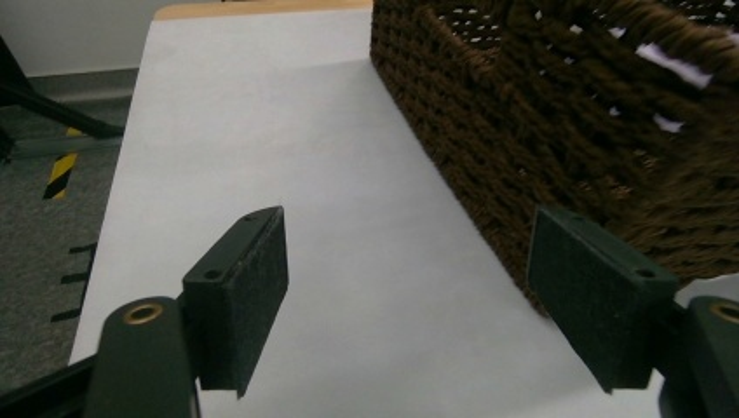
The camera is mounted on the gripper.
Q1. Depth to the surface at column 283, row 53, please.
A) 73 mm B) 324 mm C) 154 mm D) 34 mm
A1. B)

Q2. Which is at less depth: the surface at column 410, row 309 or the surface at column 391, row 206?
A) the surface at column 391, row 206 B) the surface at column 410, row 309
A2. B)

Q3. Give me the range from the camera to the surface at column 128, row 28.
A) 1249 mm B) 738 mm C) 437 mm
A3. A)

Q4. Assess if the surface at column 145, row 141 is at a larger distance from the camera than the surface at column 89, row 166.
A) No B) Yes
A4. A)

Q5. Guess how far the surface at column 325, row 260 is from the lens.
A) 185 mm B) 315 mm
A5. A)

